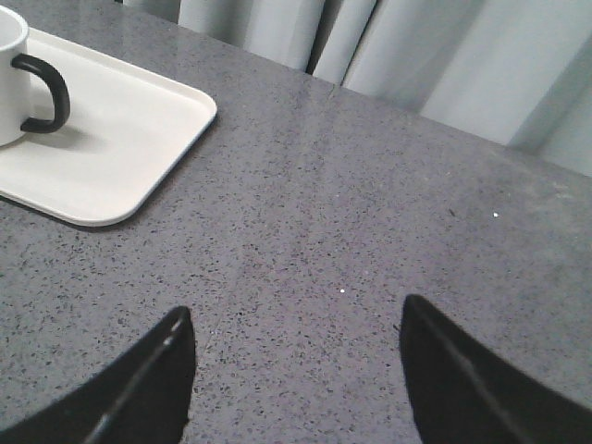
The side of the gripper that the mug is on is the left.
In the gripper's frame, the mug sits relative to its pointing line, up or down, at 0.054 m up.
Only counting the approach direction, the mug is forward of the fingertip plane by 0.245 m.
